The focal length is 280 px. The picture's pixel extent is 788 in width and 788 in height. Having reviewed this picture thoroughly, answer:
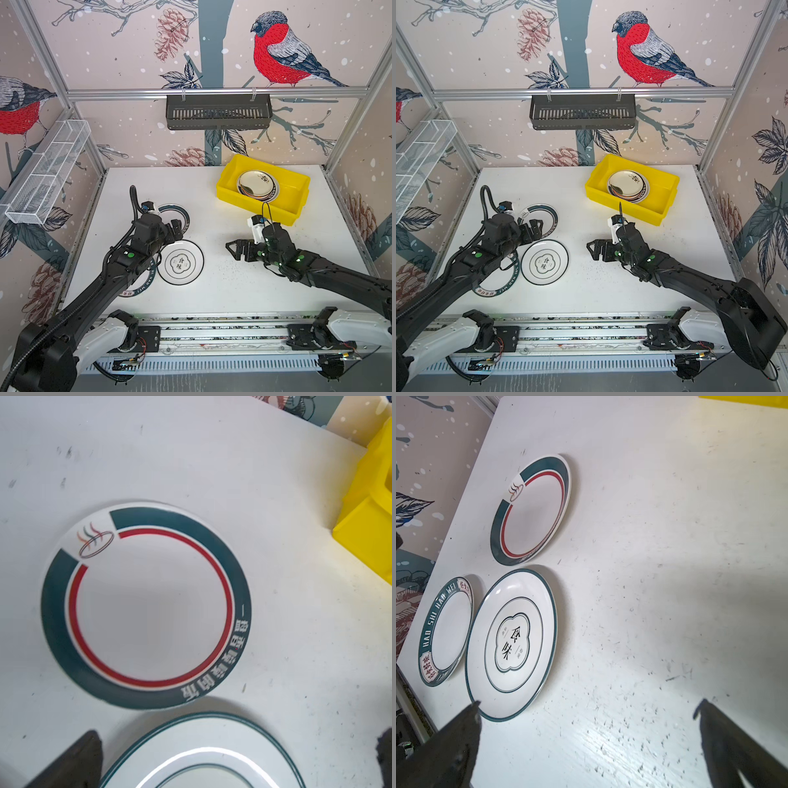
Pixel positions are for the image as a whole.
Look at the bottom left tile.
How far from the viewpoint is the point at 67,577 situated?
251 mm

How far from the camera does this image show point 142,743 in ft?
0.703

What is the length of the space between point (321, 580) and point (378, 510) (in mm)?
99

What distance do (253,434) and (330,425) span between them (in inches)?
7.14

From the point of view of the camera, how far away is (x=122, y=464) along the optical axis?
0.322 meters

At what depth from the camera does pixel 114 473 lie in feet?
1.035

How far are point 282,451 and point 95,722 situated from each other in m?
0.396

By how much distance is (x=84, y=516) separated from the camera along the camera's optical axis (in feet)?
0.944

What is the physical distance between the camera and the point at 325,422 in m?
0.466

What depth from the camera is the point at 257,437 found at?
40.0cm

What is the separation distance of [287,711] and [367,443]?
1.631 ft

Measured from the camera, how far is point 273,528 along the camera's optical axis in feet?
1.133

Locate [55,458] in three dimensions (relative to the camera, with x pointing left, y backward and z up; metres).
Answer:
(0.137, -0.303, 0.125)

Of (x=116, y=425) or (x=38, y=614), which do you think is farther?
(x=116, y=425)

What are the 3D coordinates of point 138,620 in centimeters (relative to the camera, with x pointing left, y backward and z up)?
(4.8, -25.9, -2.3)

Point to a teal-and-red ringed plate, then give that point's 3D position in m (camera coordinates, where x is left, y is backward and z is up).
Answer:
(148, 606), at (0.041, -0.267, -0.012)

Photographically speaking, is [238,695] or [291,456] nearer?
[238,695]

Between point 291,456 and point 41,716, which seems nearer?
point 41,716
